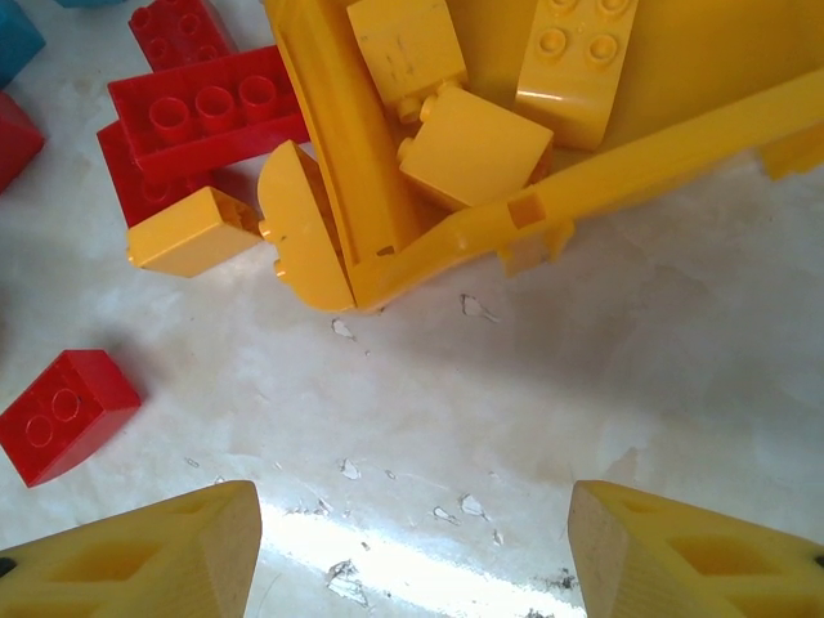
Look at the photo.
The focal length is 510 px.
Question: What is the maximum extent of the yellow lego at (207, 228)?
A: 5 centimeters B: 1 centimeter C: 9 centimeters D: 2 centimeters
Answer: A

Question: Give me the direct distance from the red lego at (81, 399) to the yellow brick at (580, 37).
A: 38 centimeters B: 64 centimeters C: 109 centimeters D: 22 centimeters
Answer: D

